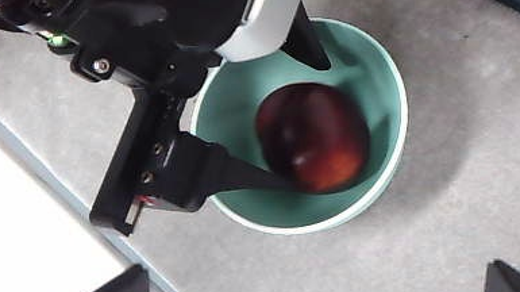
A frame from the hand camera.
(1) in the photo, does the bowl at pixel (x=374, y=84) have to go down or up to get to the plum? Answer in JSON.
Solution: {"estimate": "down"}
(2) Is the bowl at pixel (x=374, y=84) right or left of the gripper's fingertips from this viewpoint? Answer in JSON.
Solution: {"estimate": "right"}
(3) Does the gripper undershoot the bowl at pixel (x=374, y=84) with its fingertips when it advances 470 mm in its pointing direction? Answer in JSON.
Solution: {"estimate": false}
